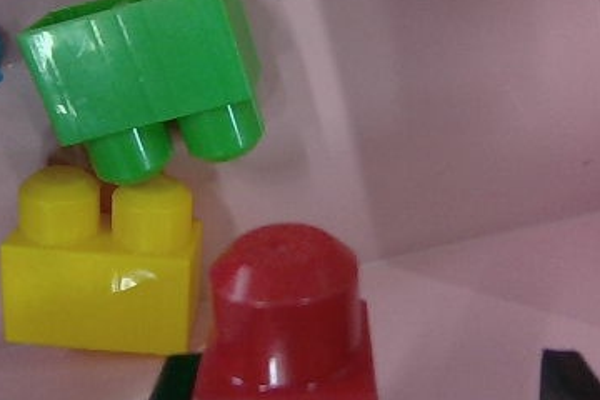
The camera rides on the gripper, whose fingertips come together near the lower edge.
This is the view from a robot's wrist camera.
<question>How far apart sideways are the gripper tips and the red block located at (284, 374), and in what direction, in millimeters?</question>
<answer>For the red block located at (284, 374): 17 mm to the left.</answer>
